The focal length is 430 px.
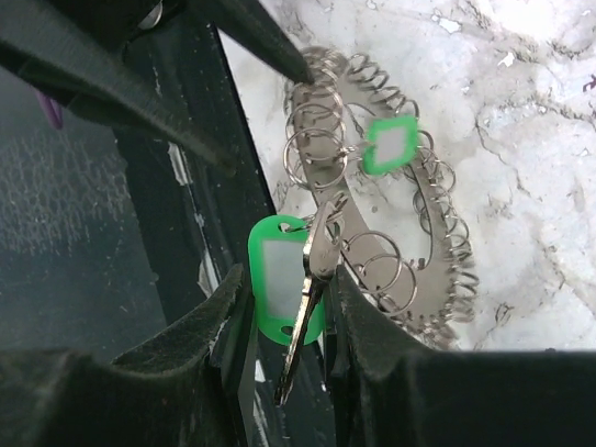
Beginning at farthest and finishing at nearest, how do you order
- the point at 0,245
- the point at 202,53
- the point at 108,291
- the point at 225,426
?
the point at 0,245
the point at 108,291
the point at 202,53
the point at 225,426

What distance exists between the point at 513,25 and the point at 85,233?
0.382 meters

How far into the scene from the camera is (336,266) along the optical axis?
0.442ft

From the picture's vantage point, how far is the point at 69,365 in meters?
0.039

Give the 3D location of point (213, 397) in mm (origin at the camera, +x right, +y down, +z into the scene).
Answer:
(-15, 30, 76)

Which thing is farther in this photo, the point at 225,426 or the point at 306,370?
the point at 306,370

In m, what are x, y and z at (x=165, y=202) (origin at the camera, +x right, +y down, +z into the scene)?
(-0.109, -0.017, 0.359)

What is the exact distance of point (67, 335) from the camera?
16.56 inches

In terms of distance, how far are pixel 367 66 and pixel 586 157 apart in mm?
140

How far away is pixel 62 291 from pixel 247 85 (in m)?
0.274

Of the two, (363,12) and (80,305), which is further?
(80,305)

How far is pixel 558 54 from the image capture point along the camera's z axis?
231 millimetres

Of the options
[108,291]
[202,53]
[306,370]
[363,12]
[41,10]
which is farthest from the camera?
[108,291]

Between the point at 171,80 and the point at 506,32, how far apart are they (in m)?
0.250

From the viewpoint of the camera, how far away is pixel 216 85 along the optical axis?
1.096 ft

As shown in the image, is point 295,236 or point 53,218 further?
point 53,218

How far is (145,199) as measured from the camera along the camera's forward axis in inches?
14.50

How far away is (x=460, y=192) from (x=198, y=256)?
204mm

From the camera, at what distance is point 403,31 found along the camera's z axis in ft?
0.880

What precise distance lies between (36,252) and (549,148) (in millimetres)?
457

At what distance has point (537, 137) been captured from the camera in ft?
0.778

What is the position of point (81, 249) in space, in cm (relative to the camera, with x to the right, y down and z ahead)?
(-20.2, 2.4, 40.8)

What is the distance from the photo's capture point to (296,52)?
0.134m
